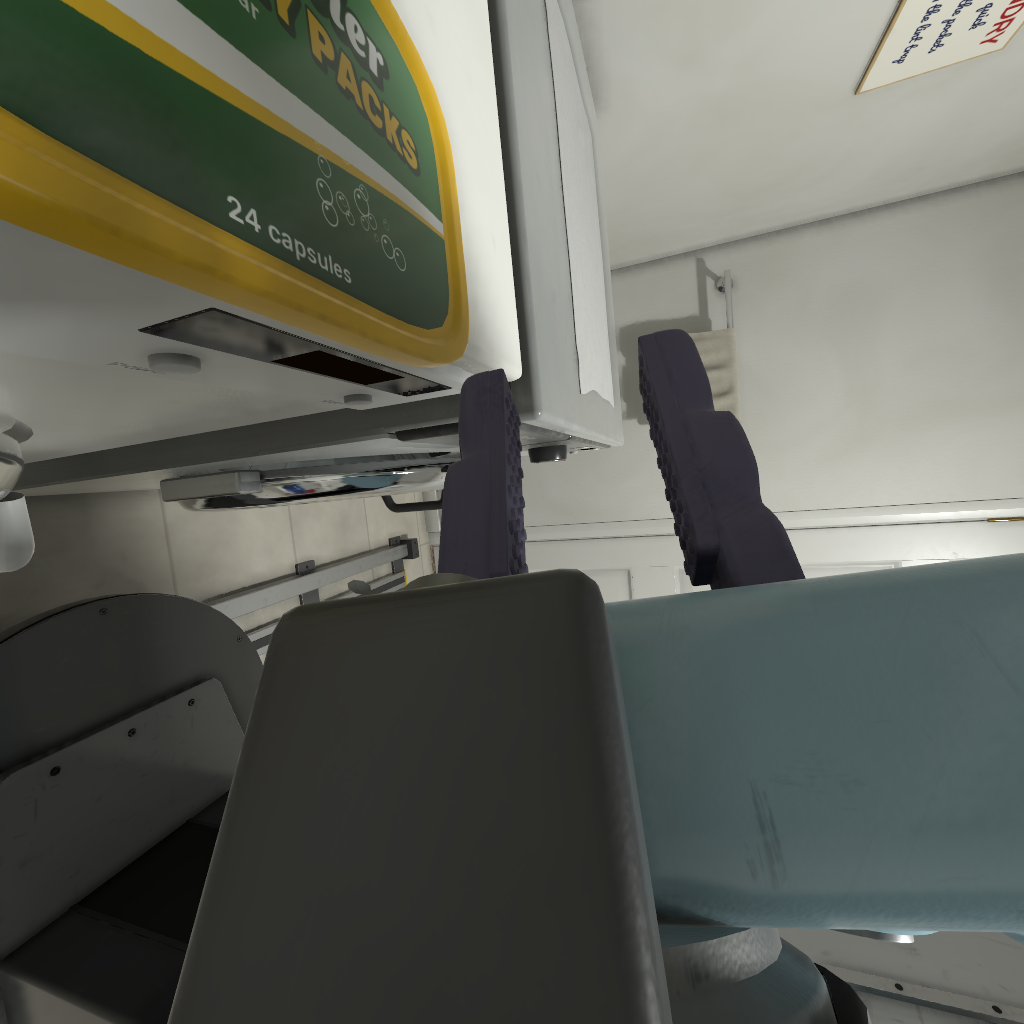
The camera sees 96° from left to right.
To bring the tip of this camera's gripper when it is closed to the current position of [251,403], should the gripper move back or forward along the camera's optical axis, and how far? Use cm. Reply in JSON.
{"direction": "forward", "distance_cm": 16.0}

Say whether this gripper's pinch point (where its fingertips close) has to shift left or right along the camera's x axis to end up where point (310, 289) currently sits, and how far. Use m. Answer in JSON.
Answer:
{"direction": "left", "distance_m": 0.044}

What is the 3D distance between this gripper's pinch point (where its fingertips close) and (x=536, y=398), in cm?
20.0

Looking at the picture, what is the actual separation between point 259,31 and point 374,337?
0.060 m

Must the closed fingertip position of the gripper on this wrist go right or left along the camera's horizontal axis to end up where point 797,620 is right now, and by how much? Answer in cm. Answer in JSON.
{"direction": "right", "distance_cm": 3.1}

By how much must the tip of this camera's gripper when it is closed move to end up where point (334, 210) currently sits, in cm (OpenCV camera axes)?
(-4.3, -4.2, -0.5)

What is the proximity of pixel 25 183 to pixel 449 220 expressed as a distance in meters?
0.139

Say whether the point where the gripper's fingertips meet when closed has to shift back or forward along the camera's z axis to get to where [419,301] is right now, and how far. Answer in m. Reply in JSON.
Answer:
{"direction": "forward", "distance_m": 0.031}

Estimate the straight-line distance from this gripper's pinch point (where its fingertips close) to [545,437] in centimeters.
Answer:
34.3

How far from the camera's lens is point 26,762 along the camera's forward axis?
49.1 cm

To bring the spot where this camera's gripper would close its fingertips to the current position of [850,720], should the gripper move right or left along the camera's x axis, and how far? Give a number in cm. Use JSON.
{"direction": "right", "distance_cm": 3.3}

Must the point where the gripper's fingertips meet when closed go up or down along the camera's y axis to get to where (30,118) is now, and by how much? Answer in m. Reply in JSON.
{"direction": "up", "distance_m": 0.018}

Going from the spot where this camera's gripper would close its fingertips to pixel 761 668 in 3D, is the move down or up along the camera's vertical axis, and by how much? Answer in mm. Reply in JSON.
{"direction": "down", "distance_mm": 47}

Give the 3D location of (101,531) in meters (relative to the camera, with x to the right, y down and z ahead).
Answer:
(-0.706, 0.034, 0.783)

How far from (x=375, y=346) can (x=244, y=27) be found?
6.2cm

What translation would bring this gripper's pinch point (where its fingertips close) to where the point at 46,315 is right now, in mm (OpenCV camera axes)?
(-125, -22, 7)

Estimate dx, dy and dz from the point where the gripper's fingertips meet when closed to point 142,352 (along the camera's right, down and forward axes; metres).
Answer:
(-0.128, -0.025, 0.043)

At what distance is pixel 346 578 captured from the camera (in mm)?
1355

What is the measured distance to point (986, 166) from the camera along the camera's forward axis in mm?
1115

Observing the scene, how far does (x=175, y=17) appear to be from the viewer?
0.075m
